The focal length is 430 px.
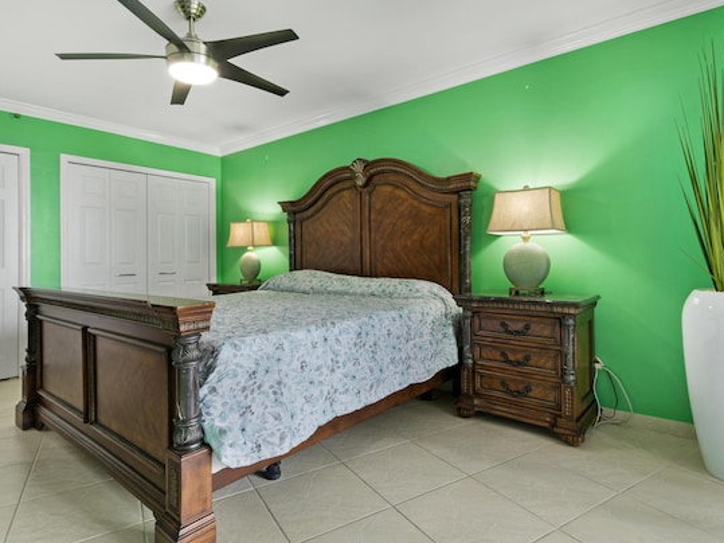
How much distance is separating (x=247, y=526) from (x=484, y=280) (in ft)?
7.26

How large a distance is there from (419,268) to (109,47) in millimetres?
2590

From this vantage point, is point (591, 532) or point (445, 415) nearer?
point (591, 532)

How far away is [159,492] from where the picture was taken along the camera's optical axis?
1517 millimetres

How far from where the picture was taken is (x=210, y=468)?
1.47 metres

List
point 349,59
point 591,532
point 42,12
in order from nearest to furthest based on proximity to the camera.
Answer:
point 591,532, point 42,12, point 349,59

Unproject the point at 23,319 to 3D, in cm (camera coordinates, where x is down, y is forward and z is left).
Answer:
(42, 375, 299)

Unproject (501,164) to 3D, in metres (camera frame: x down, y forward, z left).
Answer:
(-0.75, 3.06, -0.99)

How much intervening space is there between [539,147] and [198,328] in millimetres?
2495

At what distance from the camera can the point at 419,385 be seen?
2.65m

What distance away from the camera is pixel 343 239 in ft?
12.7

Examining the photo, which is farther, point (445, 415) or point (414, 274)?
point (414, 274)

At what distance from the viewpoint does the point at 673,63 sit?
95.5 inches

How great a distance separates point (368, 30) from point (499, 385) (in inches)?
90.6

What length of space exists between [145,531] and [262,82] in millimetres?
2287

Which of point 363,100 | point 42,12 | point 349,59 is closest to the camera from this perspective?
point 42,12

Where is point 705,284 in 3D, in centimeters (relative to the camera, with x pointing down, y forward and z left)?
(7, 235, -185)

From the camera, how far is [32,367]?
8.35 feet

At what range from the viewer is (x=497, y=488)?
189 cm

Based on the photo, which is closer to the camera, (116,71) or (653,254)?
(653,254)

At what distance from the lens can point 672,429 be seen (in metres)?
2.44

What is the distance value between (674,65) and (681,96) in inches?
7.1

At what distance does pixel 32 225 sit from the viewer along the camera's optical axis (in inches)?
149
